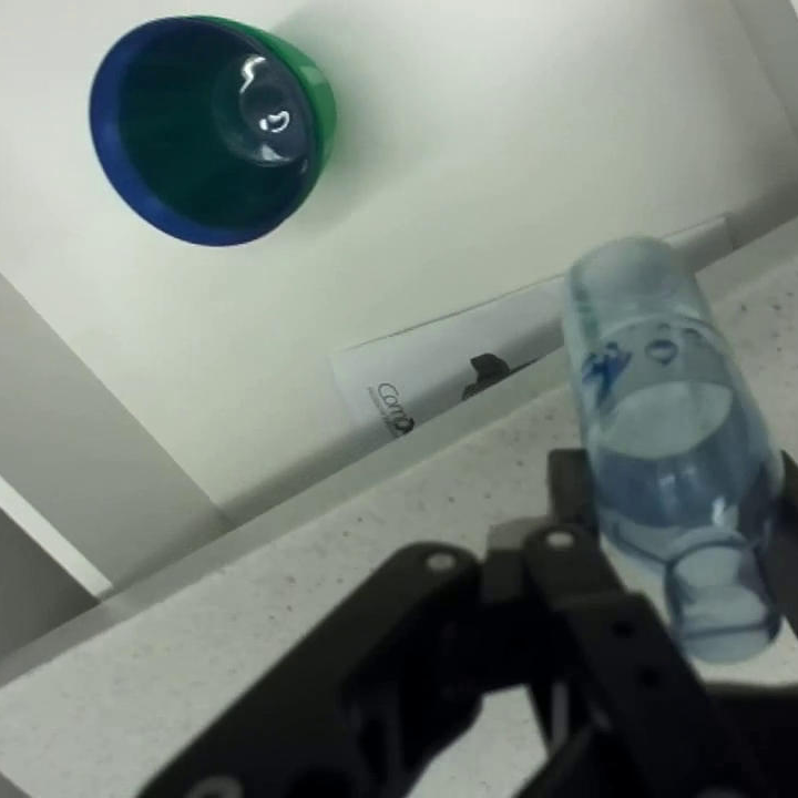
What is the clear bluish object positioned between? The black gripper's jaws
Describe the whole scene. A black robotic gripper reaches in from the bottom of the view, with a clear bluish bottle between its jaws above a pale speckled surface. Beyond it is a white surface with a blue and green cup on it. A piece of white paper with dark print lies near the edge of the speckled surface.
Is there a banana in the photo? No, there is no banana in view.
Before I do anything, I need to know how wide the bottle at (x=661, y=389) is. 3.5 cm
